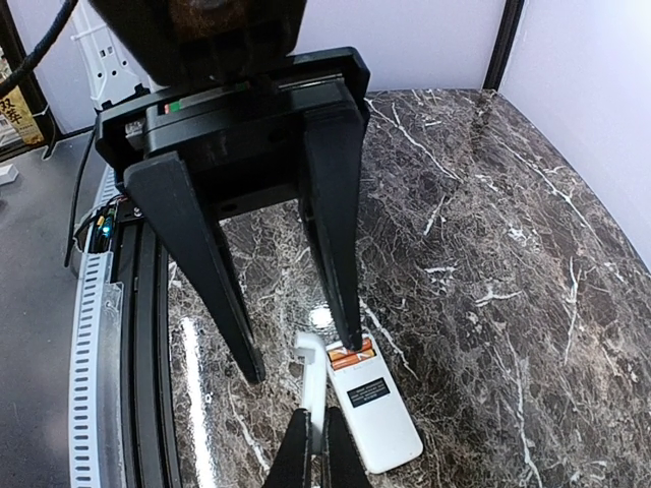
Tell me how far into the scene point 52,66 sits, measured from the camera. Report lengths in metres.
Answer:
Approximately 0.478m
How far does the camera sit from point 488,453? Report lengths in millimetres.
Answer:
Approximately 268mm
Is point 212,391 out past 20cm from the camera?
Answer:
Yes
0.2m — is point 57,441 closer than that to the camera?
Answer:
No
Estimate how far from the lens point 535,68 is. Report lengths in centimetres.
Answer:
Approximately 59.2cm
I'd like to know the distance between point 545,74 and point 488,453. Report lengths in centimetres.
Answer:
Approximately 71.5cm
